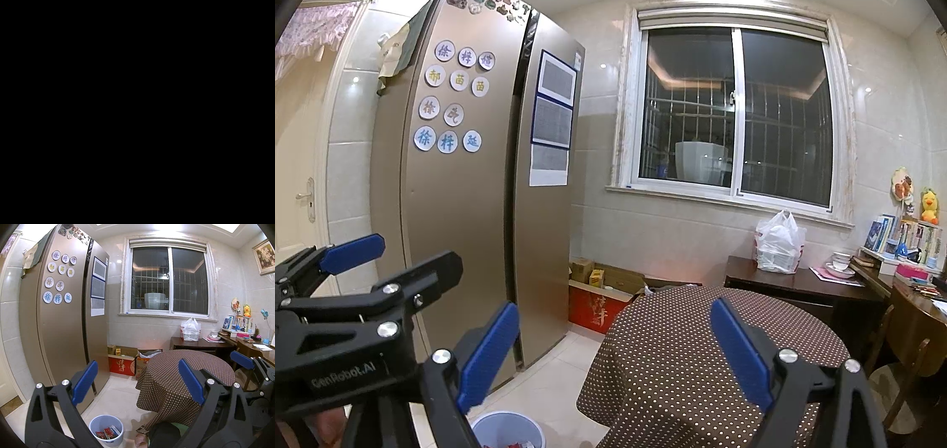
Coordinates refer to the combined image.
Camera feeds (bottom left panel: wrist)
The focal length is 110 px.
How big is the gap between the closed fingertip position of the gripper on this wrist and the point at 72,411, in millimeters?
98

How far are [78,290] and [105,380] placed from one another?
45.10 inches

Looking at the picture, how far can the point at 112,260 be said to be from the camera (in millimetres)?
1457

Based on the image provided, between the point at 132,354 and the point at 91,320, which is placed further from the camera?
the point at 132,354

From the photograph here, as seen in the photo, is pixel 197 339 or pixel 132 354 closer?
pixel 197 339

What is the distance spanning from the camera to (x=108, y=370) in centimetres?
139.5

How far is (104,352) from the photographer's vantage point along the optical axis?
4.127 ft

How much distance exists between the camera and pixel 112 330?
1669 millimetres

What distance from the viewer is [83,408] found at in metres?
0.74

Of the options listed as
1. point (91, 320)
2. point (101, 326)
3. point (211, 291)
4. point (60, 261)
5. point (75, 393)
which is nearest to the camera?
point (75, 393)

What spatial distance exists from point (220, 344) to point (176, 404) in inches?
47.82

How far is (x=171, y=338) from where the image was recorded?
1.42 metres

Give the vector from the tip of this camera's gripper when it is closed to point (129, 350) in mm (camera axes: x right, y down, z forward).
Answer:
(-127, 259, 1512)

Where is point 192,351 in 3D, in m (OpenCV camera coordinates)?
(0.430, 0.159, 0.757)

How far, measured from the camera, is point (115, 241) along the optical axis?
136.9 cm

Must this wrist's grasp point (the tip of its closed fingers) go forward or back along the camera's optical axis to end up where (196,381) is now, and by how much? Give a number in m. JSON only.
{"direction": "back", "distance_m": 0.055}

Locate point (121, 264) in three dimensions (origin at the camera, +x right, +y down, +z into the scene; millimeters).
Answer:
(-270, -1063, 1446)

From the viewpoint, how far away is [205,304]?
1400 millimetres

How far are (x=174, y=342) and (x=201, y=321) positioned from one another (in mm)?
604

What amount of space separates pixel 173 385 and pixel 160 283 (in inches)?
59.59

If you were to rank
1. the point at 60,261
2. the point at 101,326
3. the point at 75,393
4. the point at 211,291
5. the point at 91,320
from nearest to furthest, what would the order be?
1. the point at 75,393
2. the point at 60,261
3. the point at 91,320
4. the point at 101,326
5. the point at 211,291

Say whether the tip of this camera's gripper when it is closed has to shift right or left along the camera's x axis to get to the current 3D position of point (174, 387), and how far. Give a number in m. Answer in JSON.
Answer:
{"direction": "right", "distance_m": 0.150}

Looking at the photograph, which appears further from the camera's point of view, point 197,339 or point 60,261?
point 197,339

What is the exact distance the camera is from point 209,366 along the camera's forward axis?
19.93 inches

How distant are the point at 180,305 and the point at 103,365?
1387 millimetres

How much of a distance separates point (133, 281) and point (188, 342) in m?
1.24

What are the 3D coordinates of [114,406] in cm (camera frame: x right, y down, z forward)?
(-25.1, 80.1, 91.3)
